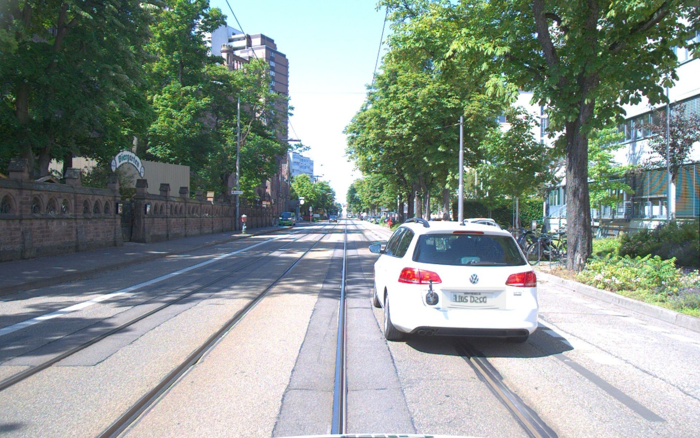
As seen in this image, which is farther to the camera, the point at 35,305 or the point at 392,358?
the point at 35,305

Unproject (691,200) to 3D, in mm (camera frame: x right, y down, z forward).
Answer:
(16375, -695, 28679)

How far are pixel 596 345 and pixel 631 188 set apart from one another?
3080 centimetres

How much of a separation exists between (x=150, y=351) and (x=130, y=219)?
23.6 meters

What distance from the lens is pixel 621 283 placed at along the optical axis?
42.7 ft

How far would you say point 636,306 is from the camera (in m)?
11.0

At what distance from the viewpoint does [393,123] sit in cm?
3567

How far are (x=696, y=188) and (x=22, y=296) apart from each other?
2888 centimetres

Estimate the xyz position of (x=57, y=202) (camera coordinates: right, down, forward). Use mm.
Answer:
(-10027, -426, 19780)

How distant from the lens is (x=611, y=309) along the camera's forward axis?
34.2ft

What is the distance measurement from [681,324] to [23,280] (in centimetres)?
1351

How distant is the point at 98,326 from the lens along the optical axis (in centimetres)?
822

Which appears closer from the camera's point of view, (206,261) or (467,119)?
(206,261)

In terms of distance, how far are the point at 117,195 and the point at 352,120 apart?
31.5 metres

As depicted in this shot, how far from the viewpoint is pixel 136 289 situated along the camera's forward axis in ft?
40.7

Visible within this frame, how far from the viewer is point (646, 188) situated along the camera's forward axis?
108ft

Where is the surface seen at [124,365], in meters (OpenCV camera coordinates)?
(-2.35, 1.46, 5.99)

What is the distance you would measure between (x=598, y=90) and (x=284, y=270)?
9.26 meters

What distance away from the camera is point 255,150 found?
54.9 metres

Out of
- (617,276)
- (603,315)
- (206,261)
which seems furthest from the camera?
(206,261)

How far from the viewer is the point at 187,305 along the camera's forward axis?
32.9 feet

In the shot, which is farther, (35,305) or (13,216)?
(13,216)

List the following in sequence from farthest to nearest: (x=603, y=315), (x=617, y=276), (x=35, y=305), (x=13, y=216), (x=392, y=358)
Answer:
(x=13, y=216)
(x=617, y=276)
(x=35, y=305)
(x=603, y=315)
(x=392, y=358)
